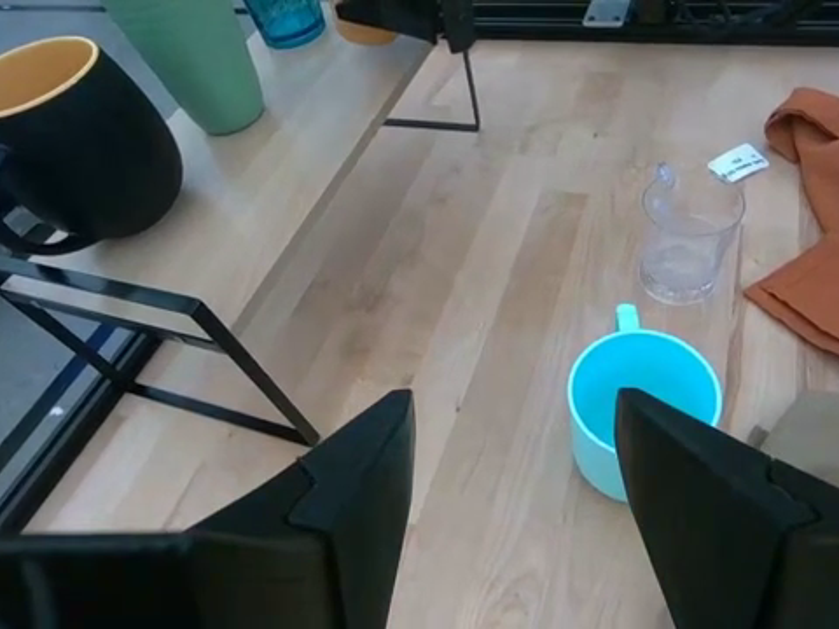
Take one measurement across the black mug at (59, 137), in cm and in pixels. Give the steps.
Actual size ~ 12.8 cm
Edges: (34, 42), (89, 244)
Size in the image = sqrt((89 - 34)**2 + (244 - 42)**2) = 209 px
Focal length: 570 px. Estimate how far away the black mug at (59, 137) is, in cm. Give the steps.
Depth = focal length * actual size / size in the image = 570 * 12.8 / 209 = 34.9 cm
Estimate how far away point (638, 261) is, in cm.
50.0
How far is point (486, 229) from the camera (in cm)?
55.0
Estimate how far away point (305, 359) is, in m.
0.493
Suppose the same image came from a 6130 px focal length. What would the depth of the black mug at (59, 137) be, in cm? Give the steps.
Depth = focal length * actual size / size in the image = 6130 * 12.8 / 209 = 375.4 cm
